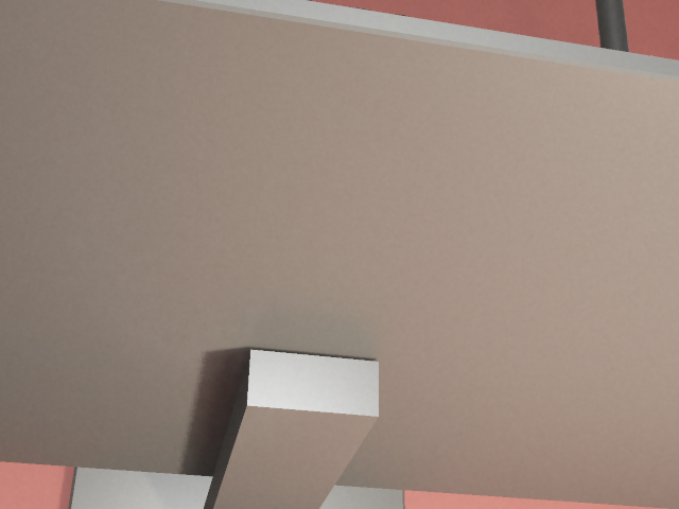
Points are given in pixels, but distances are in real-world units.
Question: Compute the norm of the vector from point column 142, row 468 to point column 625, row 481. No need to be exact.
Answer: ~0.27 m

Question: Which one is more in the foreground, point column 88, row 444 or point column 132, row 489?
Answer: Point column 88, row 444

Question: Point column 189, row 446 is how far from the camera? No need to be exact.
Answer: ~0.54 m

